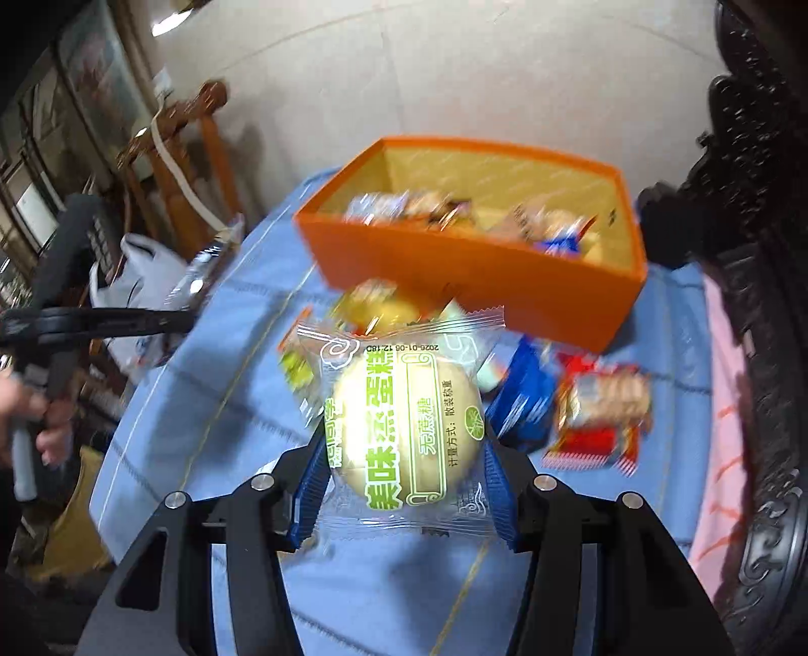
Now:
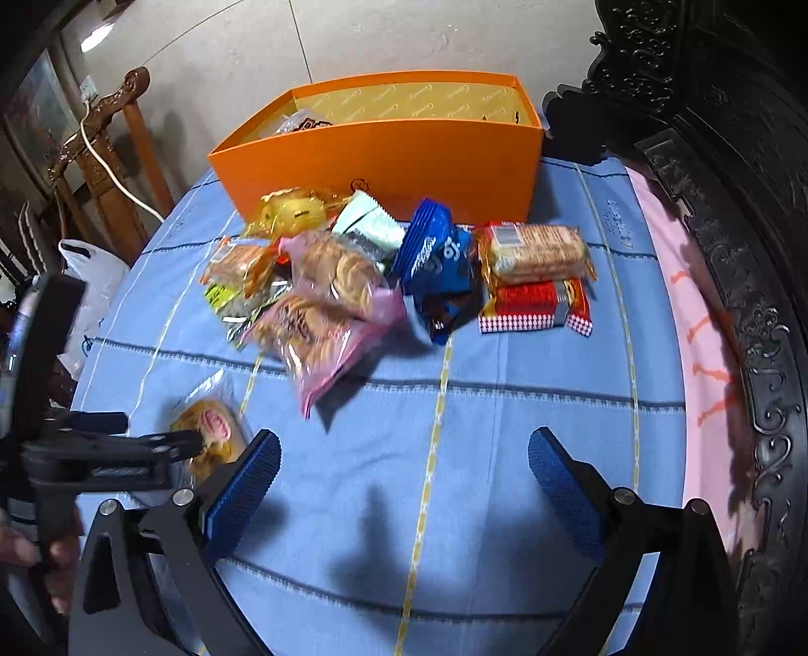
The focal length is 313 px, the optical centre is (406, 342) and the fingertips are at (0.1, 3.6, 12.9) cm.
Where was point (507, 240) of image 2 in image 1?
[586, 392]
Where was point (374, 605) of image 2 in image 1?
out of view
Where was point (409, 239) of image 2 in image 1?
[501, 390]
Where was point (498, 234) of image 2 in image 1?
[579, 383]
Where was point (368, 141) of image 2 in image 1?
[470, 257]
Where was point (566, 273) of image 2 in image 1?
[628, 423]
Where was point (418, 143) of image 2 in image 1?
[520, 270]
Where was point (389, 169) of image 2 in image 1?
[487, 283]
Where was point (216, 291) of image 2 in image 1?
[294, 363]
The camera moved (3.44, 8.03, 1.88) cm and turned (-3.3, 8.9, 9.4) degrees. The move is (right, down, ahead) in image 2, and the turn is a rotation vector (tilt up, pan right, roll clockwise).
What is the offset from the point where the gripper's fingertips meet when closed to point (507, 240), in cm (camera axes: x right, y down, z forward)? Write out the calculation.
Match in image 1: (586, 392)
Lens distortion: too large to triangulate
Depth: about 21.4 cm
Right of the camera: about 7.5 cm
Down from the camera: about -7.6 cm
From the fingertips = (right, down, depth) - fingertips = (7.5, -7.6, 21.4) - (0.1, 3.6, 12.9) = (7.4, -11.2, 8.5) cm
If I closed now, would that point be between the fingertips? no
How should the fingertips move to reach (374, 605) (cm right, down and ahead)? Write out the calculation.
Match in image 1: out of view, so can't triangulate
Depth: about 14.9 cm
Right of the camera: about -2.1 cm
Down from the camera: about 17.2 cm
From the fingertips = (right, down, depth) - fingertips = (-2.1, 17.2, 14.9) - (0.1, 3.6, 12.9) = (-2.2, 13.6, 2.0) cm
If I closed now, would that point be between the fingertips? no
